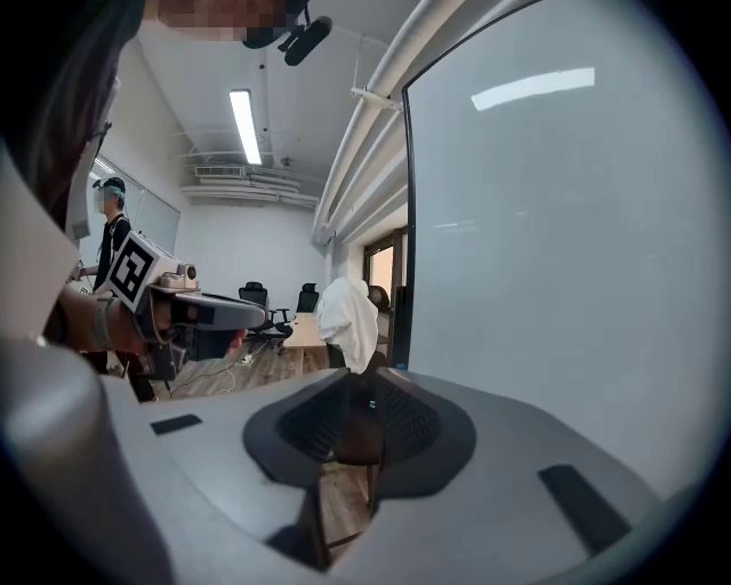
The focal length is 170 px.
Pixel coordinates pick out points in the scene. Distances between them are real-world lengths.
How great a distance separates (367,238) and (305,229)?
1.681 m

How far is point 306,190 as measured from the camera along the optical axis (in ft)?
9.557

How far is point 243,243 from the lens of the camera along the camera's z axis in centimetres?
279.1

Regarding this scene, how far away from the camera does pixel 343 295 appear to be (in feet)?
3.284

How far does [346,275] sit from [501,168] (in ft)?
7.885

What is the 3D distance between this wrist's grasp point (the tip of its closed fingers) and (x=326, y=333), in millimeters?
843

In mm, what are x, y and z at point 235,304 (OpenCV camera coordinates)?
(-142, 19, 164)

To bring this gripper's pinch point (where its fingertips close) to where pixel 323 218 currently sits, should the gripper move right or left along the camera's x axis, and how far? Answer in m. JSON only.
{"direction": "left", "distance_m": 0.526}

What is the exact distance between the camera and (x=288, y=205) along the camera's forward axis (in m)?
3.111

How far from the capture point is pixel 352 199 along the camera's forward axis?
154.9 centimetres

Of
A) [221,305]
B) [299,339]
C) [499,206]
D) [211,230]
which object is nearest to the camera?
[221,305]

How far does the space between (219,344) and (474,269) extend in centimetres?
34.3

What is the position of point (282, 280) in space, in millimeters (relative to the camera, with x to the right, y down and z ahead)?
(-1546, -121, 3065)

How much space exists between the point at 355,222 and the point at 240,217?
2355mm

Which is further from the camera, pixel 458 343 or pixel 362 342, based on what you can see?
pixel 362 342

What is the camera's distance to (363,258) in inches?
102.15

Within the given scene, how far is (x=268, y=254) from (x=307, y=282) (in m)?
0.917

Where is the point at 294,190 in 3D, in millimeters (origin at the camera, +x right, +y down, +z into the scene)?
(-1288, -1759, 2778)

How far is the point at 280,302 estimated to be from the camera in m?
3.040

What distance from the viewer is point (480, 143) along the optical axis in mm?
186

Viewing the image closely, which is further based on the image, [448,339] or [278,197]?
[278,197]

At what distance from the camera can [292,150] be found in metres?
2.217

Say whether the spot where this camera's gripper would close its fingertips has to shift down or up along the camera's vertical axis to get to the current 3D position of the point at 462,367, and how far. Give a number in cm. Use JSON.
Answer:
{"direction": "down", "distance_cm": 6.5}

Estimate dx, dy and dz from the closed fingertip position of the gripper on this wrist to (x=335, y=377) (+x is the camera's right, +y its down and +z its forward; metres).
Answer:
(-0.011, 0.002, -0.010)

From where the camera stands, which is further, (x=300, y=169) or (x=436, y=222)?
(x=300, y=169)

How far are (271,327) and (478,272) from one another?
3054 millimetres

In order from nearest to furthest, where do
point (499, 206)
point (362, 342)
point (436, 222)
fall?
point (499, 206), point (436, 222), point (362, 342)
